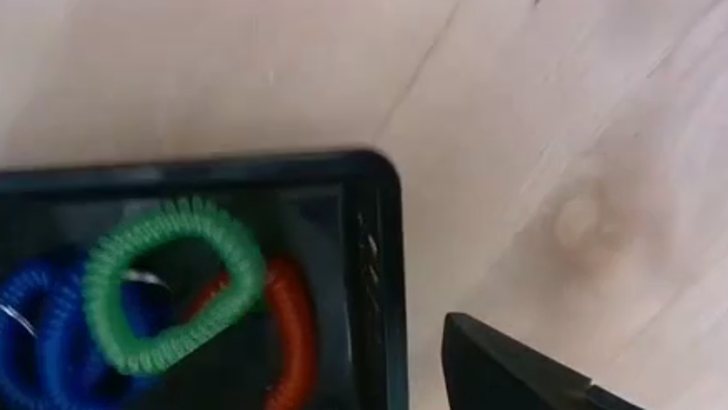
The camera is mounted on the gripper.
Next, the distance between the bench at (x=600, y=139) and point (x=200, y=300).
It's about 12.2 cm.
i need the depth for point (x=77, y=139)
Maybe 15.7 cm.
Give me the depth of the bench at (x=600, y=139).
Approximately 15.0 cm.
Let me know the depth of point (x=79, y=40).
15.1 cm from the camera.
